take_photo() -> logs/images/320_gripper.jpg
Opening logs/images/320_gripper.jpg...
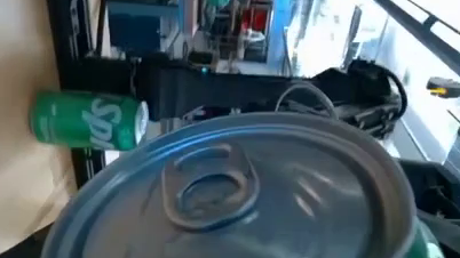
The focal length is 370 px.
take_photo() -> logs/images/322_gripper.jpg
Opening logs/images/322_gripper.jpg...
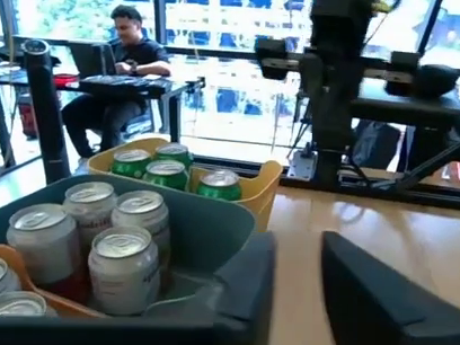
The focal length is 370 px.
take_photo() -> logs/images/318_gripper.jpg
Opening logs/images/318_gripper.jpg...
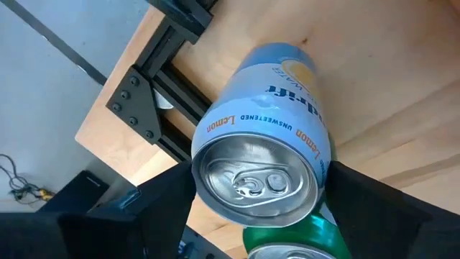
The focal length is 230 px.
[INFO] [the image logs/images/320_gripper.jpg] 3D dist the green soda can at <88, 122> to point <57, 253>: 14 in.
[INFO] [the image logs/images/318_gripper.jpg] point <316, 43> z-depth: 6 in.
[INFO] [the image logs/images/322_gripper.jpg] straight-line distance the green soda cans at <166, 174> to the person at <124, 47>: 100 in.
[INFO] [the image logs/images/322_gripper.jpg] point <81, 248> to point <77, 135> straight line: 85 in.
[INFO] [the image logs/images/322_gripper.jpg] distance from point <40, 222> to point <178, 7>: 129 in.
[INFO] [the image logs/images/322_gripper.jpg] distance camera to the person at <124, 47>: 109 in.
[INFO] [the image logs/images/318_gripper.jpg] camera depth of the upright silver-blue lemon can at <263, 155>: 4 in.
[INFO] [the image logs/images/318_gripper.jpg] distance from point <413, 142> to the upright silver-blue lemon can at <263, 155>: 7 in.
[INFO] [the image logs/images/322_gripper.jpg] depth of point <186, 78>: 101 in.
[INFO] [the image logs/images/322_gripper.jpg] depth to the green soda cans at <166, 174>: 20 in.
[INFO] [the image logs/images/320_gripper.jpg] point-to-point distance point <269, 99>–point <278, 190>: 16 in.
